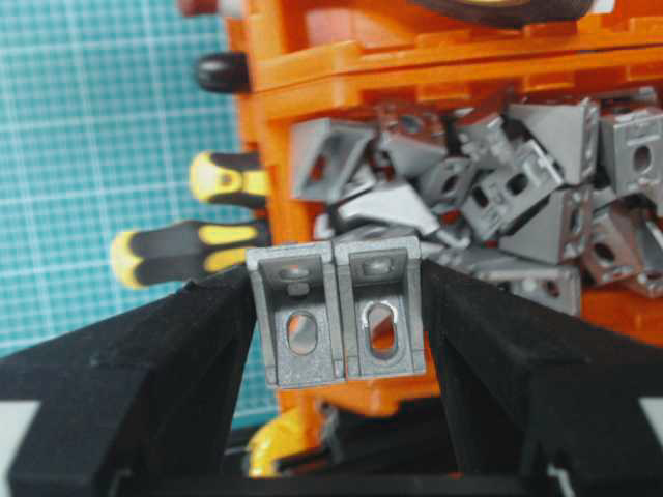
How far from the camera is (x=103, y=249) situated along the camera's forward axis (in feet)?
1.526

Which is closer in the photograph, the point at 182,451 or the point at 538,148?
the point at 182,451

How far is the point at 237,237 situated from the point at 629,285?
0.171 meters

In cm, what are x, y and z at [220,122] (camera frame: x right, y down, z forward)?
(-7.4, -9.4, 46.7)

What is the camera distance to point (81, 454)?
0.259 ft

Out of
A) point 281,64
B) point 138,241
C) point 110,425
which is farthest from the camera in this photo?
point 138,241

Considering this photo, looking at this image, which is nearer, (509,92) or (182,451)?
(182,451)

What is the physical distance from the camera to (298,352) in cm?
14.9

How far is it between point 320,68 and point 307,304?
0.311ft

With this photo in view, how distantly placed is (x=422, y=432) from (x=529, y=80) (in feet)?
0.439

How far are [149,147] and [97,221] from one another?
0.062m

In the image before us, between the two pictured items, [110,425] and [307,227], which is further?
[307,227]

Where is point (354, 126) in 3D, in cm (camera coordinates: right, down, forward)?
(0.9, -4.5, 22.8)

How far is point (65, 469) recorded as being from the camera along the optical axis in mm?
79

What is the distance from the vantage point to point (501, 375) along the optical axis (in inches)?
3.74

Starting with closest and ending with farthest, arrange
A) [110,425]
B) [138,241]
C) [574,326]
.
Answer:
[110,425], [574,326], [138,241]

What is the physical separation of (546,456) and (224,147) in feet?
1.359

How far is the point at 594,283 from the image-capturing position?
279mm

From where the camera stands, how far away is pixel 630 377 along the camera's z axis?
81mm

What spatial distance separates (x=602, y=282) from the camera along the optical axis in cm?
26.9

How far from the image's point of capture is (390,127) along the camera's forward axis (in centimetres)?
23.6

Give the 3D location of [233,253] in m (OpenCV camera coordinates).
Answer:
(-0.044, -0.002, 0.316)

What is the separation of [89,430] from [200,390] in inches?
1.86
